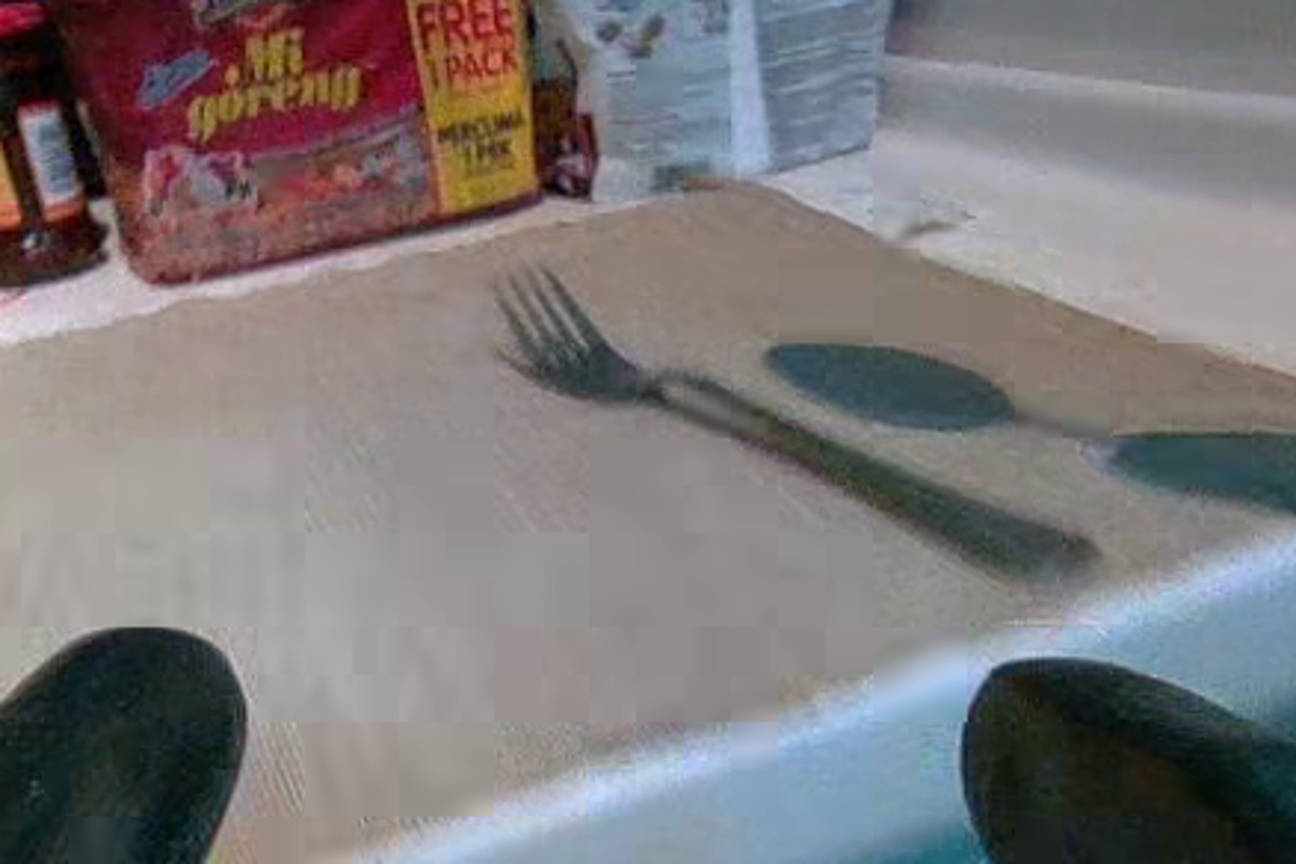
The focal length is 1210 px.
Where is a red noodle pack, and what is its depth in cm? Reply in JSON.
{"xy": [321, 63], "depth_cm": 46.5}
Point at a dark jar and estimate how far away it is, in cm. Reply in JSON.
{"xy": [1, 137], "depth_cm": 48.6}
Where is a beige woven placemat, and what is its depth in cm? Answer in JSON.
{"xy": [143, 525], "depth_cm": 29.6}
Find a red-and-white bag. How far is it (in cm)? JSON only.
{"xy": [717, 4], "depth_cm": 48.7}
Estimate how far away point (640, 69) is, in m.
0.490
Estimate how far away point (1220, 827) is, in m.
0.073
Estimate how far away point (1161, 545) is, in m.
0.231
